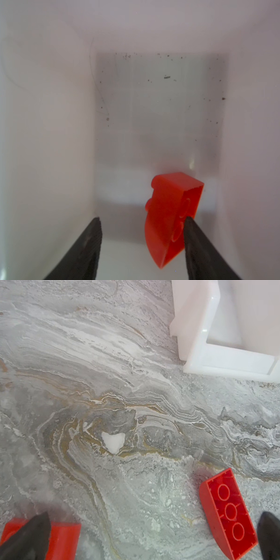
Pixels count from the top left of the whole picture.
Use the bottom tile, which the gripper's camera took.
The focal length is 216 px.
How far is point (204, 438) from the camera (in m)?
0.23
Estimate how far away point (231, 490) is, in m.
0.20
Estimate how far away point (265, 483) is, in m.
0.24
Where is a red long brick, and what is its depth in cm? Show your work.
Location: (227, 515)
Endpoints: (208, 524), (247, 509)
Span in the image = √((247 − 208)² + (524 − 509)²) = 42 px
Physical span ≈ 3.8 cm
Depth = focal length × physical span / span in the image = 216 × 3.8 / 42 = 19.5 cm
